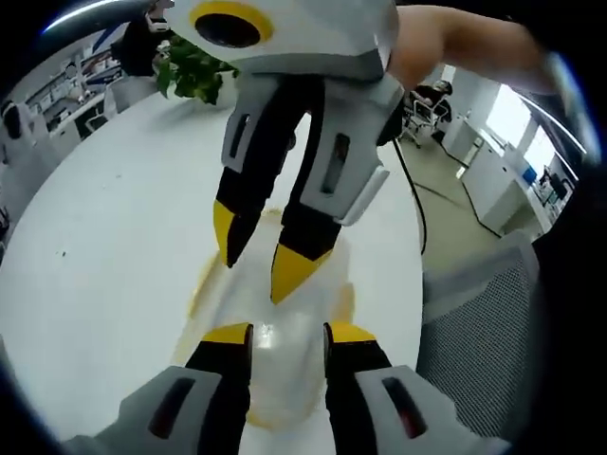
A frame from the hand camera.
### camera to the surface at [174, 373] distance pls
~4.7 cm

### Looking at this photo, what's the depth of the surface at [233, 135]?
~10.7 cm

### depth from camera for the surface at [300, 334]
~19.6 cm

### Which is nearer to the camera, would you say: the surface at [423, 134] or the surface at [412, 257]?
the surface at [412, 257]

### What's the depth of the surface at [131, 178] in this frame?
~30.3 cm

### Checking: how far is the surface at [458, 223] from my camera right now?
~153.4 cm

